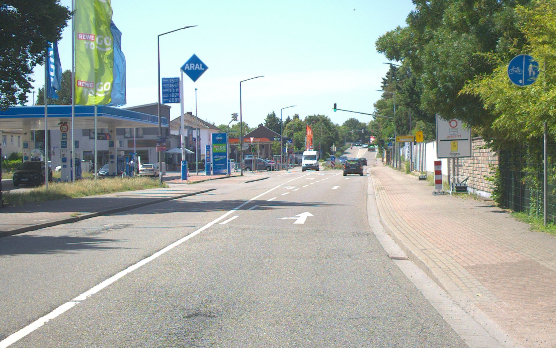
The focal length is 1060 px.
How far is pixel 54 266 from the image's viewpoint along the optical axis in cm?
1549

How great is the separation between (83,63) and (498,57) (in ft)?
88.4

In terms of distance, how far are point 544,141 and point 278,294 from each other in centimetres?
1241

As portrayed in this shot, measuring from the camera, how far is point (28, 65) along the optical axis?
131 ft

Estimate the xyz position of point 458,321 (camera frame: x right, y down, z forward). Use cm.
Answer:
(170, 138, 1004)

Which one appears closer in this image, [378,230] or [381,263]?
[381,263]

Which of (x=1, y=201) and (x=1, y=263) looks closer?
(x=1, y=263)

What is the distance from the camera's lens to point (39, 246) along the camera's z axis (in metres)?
19.2

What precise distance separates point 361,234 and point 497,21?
23.7 ft

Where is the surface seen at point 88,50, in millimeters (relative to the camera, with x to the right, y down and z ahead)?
(-8550, -5525, 47856)

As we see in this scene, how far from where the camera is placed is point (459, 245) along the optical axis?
17.1 meters

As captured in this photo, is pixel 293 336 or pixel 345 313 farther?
pixel 345 313

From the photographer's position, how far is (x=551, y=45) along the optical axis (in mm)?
19374

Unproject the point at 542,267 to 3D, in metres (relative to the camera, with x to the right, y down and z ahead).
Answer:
(3.38, 1.19, 13.59)

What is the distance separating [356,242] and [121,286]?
23.6 ft

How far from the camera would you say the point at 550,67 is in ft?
63.7

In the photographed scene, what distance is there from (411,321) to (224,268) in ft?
16.9

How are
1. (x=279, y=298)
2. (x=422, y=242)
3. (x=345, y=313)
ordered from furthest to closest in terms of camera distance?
(x=422, y=242), (x=279, y=298), (x=345, y=313)

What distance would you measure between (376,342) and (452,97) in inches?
683

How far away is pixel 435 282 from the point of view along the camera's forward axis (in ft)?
43.9

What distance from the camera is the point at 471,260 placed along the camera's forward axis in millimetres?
14848

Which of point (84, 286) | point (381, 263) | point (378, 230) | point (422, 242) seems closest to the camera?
point (84, 286)

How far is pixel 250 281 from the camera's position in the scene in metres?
13.3
